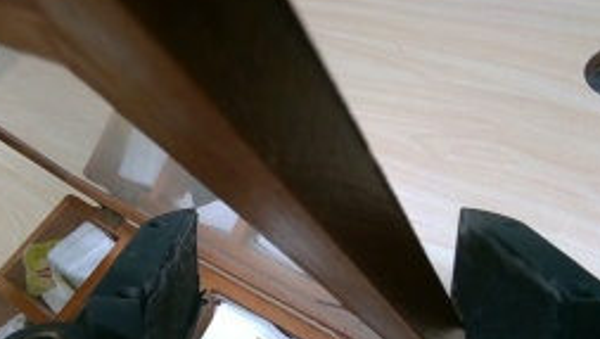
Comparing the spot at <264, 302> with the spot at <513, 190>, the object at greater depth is the spot at <513, 190>.
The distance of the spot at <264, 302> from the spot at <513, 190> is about 15.2 cm.
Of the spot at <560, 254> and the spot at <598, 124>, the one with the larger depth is the spot at <598, 124>.
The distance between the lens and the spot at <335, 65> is 39.1 cm.
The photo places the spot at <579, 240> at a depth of 25.5 cm.
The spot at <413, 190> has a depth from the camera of 30.1 cm.
